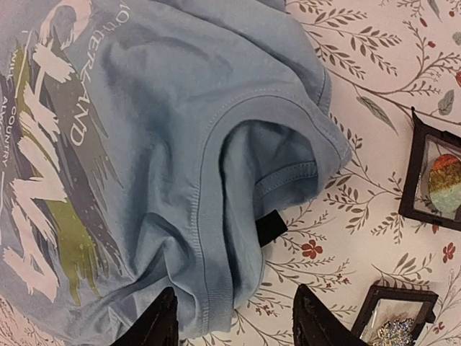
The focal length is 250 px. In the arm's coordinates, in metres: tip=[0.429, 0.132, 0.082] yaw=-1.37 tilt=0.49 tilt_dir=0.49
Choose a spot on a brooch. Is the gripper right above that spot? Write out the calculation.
Brooch: at (445, 184)
Spot straight below the gripper: (246, 259)
Error right in the picture ~ 0.146 m
Error up in the picture ~ 0.041 m
Picture right, in the arm's axes = (cos(yaw), sin(yaw)) = (cos(-1.37), sin(-1.37)) = (0.199, -0.980)
Picture up, in the arm's axes = (-sin(yaw), cos(yaw)) = (0.980, 0.199)
Move = error right * picture right + error up * picture up = 0.146 * (0.199, -0.980) + 0.041 * (0.980, 0.199) = (0.069, -0.135) m
Target = tip + move = (0.429, 0.132) + (0.069, -0.135) = (0.498, -0.003) m
Distance to move = sqrt(0.069**2 + (-0.135)**2) = 0.152 m
Lined up (within 0.02 m)? 0.152 >= 0.02, so no
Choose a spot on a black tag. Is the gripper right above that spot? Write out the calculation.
Black tag: at (270, 228)
Spot straight below the gripper: (246, 259)
Error right in the picture ~ 0.014 m
Error up in the picture ~ 0.015 m
Picture right, in the arm's axes = (cos(yaw), sin(yaw)) = (cos(-1.37), sin(-1.37)) = (0.199, -0.980)
Picture up, in the arm's axes = (-sin(yaw), cos(yaw)) = (0.980, 0.199)
Move = error right * picture right + error up * picture up = 0.014 * (0.199, -0.980) + 0.015 * (0.980, 0.199) = (0.017, -0.011) m
Target = tip + move = (0.429, 0.132) + (0.017, -0.011) = (0.446, 0.121) m
Distance to move = sqrt(0.017**2 + (-0.011)**2) = 0.02025 m
Lined up (within 0.02 m)? 0.02025 >= 0.02, so no
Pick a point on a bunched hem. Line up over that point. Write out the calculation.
Bunched hem: at (216, 237)
Spot straight below the gripper: (246, 259)
Error right in the picture ~ -0.020 m
Error up in the picture ~ 0.011 m
Picture right, in the arm's axes = (cos(yaw), sin(yaw)) = (cos(-1.37), sin(-1.37)) = (0.199, -0.980)
Picture up, in the arm's axes = (-sin(yaw), cos(yaw)) = (0.980, 0.199)
Move = error right * picture right + error up * picture up = -0.020 * (0.199, -0.980) + 0.011 * (0.980, 0.199) = (0.007, 0.022) m
Target = tip + move = (0.429, 0.132) + (0.007, 0.022) = (0.436, 0.154) m
Distance to move = sqrt(0.007**2 + 0.022**2) = 0.023 m
Lined up before moving (within 0.02 m)? 0.023 >= 0.02, so no
